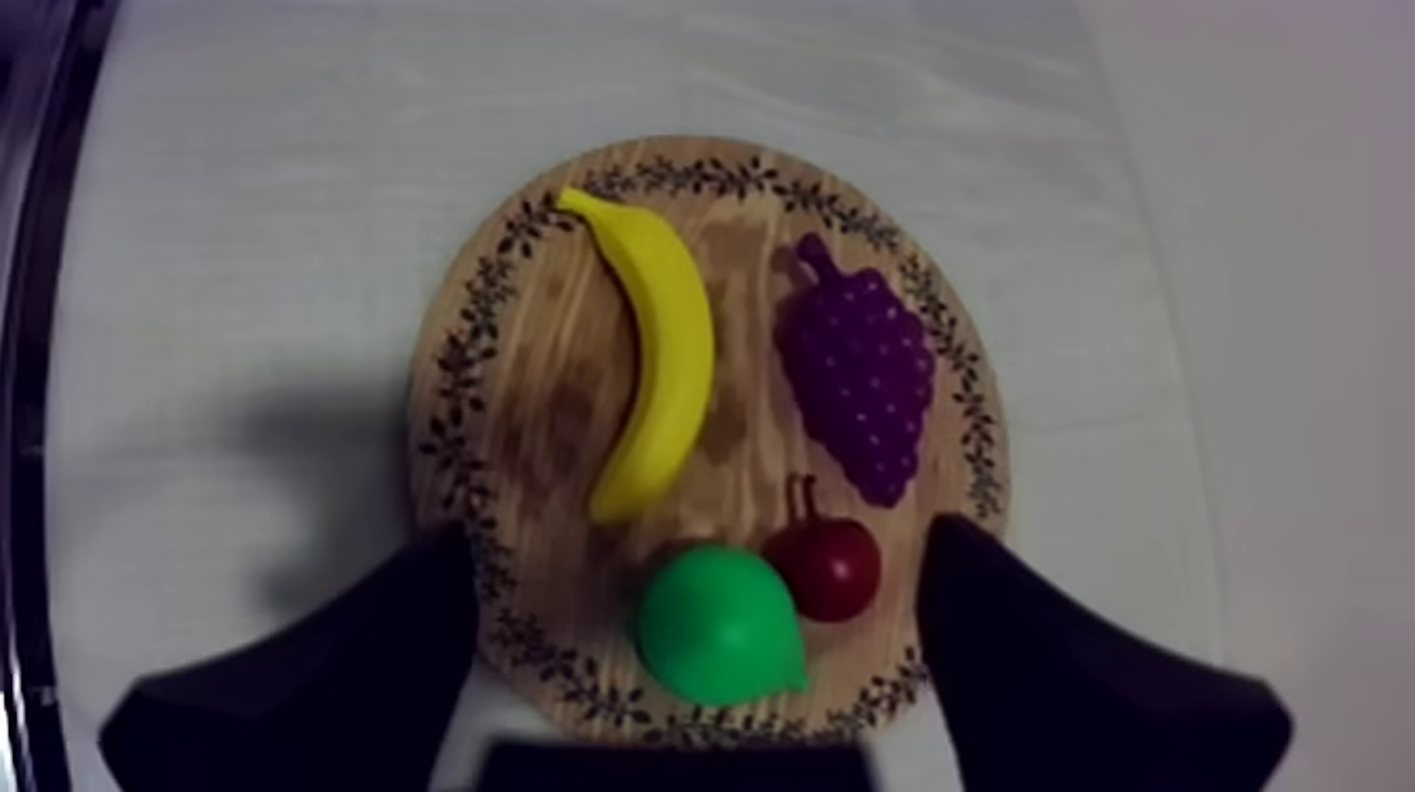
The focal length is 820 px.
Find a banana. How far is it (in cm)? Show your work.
Pixel: (636, 236)
Edges: (629, 207), (659, 496)
Span in the image = √((659 - 629)² + (496 - 207)²) = 291 px
Actual span ≈ 12.7 cm
Distance from the camera = focal length · actual span / span in the image = 820 · 12.7 / 291 = 35.8 cm
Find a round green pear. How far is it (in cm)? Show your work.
Pixel: (719, 630)
Edges: (699, 546), (733, 705)
Span in the image = √((733 - 699)² + (705 - 546)²) = 163 px
Actual span ≈ 6.4 cm
Distance from the camera = focal length · actual span / span in the image = 820 · 6.4 / 163 = 32.2 cm
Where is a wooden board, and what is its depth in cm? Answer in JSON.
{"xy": [523, 363], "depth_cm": 34.2}
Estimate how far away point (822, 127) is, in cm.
44.1
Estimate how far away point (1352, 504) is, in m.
0.433
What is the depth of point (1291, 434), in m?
0.475
